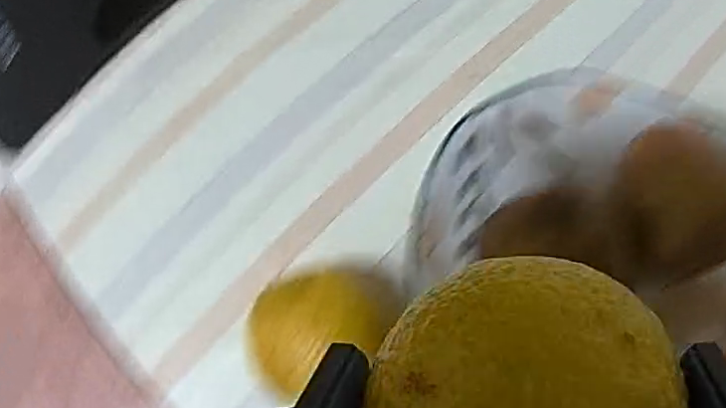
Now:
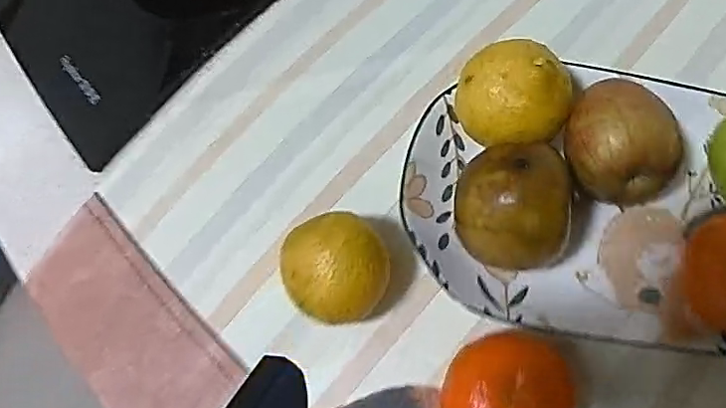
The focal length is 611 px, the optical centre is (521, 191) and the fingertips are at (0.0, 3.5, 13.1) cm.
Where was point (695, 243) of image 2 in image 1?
out of view
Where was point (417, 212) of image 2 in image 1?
[431, 270]
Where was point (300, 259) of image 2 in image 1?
[281, 339]
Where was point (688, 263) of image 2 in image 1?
out of view
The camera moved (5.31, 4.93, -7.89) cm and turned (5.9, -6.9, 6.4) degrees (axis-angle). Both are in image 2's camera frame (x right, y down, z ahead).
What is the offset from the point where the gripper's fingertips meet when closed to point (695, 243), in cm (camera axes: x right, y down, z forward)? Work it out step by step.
Same point in image 1: out of view, so can't triangulate
Depth by eye ≈ 30.1 cm
Right of the camera ≈ 8.9 cm
Down from the camera ≈ 2.6 cm
Offset = (right, down, depth) − fingertips = (8.9, 2.6, 30.1) − (0.0, 3.5, 13.1) = (8.9, -0.9, 17.0) cm
Would closing now pinch that exact spot? no
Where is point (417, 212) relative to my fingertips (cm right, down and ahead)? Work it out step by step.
Same point in image 1: (431, 270)
Lens distortion: small
Without the rotation = (431, 270) rotated by (-5.9, 6.9, -6.4) degrees = (517, 340)
Shift in y = 340 − 212 = 128 px
Pixels from centre = 340 − 191 = 149 px
Depth = (focal length × move down − pixels from centre × move ahead) ÷ shift = (611 × 4.93 − 149 × (-7.89)) ÷ 128 = (3012.23 − (-1175.61)) ÷ 128 = 4187.84 ÷ 128 = 32.7 cm
Right of the camera = (x − centre x) × depth ÷ focal length = (417 − 521) × 32.7 ÷ 611 = -5.6 cm
Down from the camera = (y − centre y) × depth ÷ focal length = (212 − 191) × 32.7 ÷ 611 = 1.1 cm
Offset = (right, down, depth) − fingertips = (-5.6, 1.1, 32.7) − (0.0, 3.5, 13.1) = (-5.6, -2.4, 19.6) cm
Would closing now pinch that exact spot? no
